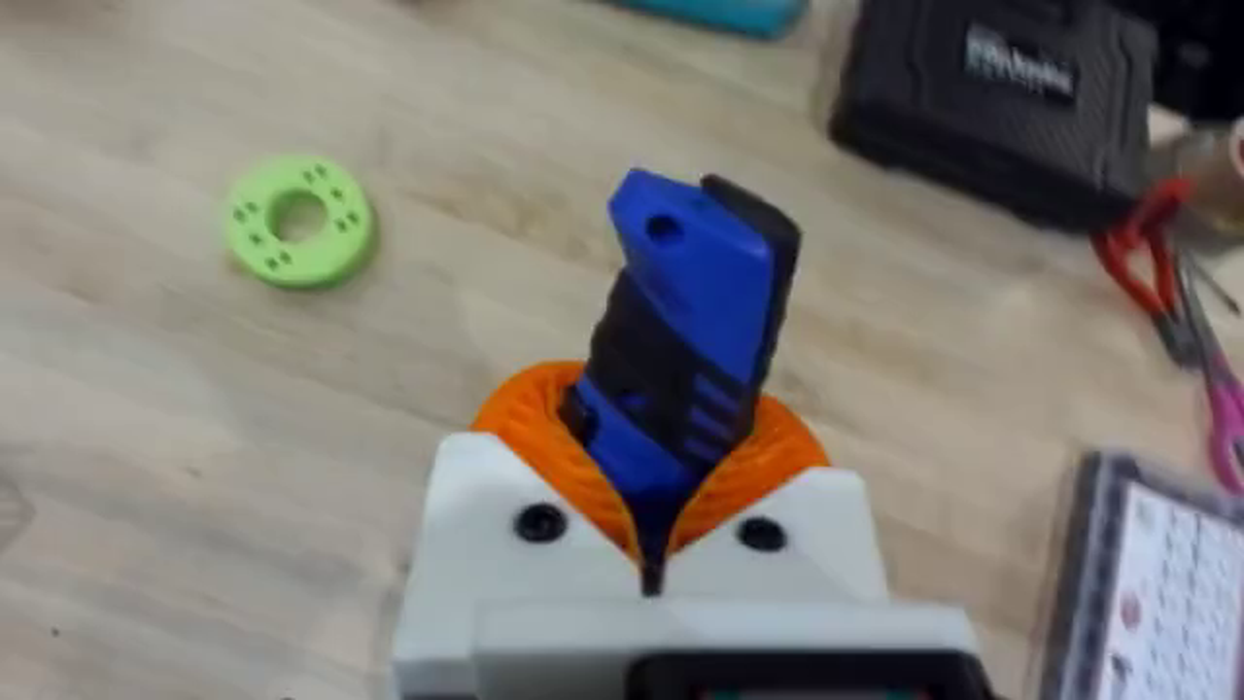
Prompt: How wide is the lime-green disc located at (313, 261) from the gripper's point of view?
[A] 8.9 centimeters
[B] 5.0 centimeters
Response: A

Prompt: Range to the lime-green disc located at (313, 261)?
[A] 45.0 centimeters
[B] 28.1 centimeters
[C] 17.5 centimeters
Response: A

